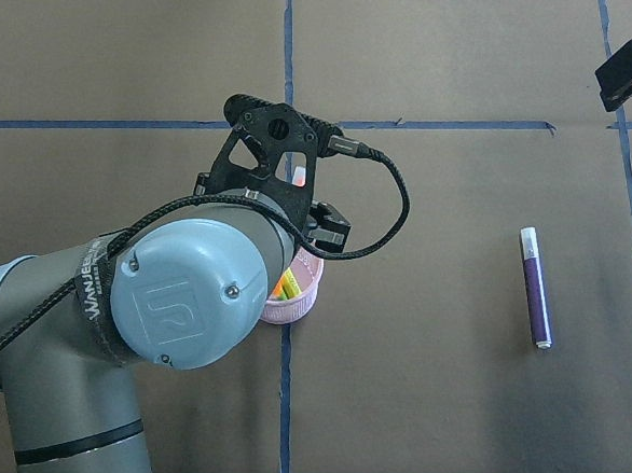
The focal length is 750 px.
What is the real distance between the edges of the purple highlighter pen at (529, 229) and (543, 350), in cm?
13.5
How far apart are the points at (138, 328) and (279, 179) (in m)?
0.170
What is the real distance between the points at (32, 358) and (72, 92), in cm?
55.1
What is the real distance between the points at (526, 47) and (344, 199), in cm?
30.6
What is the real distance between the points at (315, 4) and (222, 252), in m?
0.635
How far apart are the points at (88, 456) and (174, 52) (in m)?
0.609
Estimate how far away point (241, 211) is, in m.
0.465
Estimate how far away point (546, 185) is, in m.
0.876
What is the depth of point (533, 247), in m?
0.837
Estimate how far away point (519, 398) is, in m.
0.789
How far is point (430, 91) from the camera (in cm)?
91.4
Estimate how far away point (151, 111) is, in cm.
90.2
